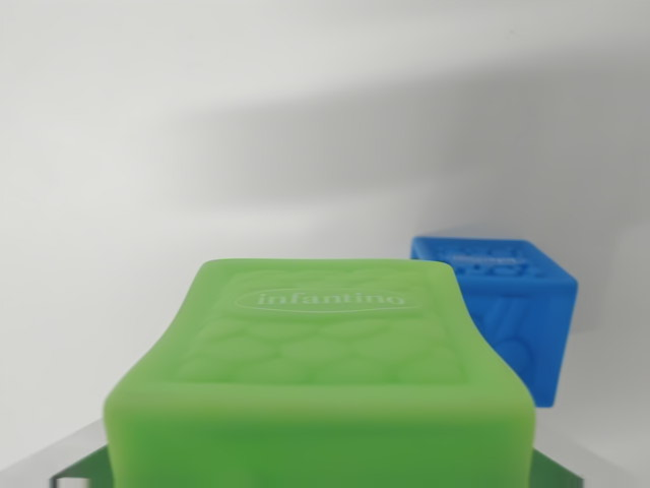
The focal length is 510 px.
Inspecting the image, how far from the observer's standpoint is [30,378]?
0.259m

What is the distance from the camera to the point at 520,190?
0.763 ft

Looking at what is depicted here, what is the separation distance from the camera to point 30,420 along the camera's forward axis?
266mm

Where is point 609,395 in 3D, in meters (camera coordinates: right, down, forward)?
(0.140, 0.076, 0.262)

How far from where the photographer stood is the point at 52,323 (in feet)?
0.822

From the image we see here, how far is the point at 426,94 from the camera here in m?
0.220

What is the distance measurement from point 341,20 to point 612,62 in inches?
4.52

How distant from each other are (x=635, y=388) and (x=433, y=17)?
20.5 cm

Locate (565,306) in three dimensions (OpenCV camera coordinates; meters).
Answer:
(0.087, 0.023, 0.194)

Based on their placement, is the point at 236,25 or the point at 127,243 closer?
the point at 236,25

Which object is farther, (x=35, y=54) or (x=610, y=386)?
(x=610, y=386)

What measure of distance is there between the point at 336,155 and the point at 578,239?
118 millimetres

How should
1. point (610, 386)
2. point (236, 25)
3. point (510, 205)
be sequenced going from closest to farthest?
point (236, 25) → point (510, 205) → point (610, 386)

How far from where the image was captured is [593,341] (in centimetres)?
25.4

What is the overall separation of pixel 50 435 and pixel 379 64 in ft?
0.808

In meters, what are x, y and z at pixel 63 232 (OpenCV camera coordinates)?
(-0.123, -0.006, 0.237)

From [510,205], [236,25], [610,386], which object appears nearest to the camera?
[236,25]

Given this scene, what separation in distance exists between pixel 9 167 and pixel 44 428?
0.135 m

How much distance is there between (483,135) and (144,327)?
0.182 metres

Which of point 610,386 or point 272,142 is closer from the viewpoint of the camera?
point 272,142

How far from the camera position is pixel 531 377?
0.206 metres

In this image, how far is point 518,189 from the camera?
23.3 centimetres

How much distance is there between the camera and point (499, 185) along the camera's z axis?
23.2 centimetres
